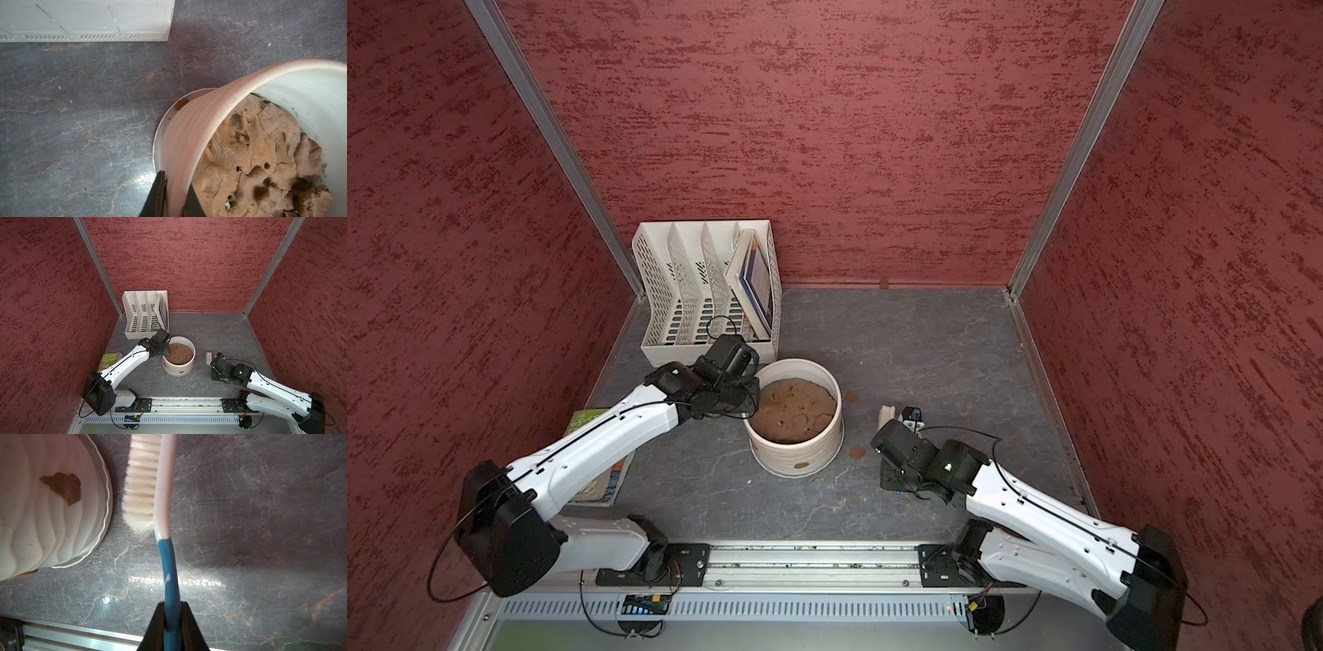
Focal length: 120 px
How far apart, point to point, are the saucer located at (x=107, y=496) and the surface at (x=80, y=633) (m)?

Going straight from the saucer located at (x=107, y=496) to the surface at (x=80, y=633) covers 0.247 m.

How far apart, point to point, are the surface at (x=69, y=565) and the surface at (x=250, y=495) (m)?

Going straight from the surface at (x=69, y=565) to the surface at (x=250, y=495) covers 0.301 m.

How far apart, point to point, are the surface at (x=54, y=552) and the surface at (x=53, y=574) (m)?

Going straight from the surface at (x=54, y=552) to the surface at (x=53, y=574) covers 0.141 m.

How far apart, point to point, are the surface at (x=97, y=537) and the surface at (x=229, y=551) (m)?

Going straight from the surface at (x=97, y=537) to the surface at (x=229, y=551) covers 0.198 m.

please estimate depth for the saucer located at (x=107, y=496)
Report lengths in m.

From the lens, the saucer located at (x=107, y=496) is about 0.184 m away.

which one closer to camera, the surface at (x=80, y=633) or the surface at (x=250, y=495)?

Measured from the camera, the closer of the surface at (x=80, y=633) and the surface at (x=250, y=495) is the surface at (x=250, y=495).

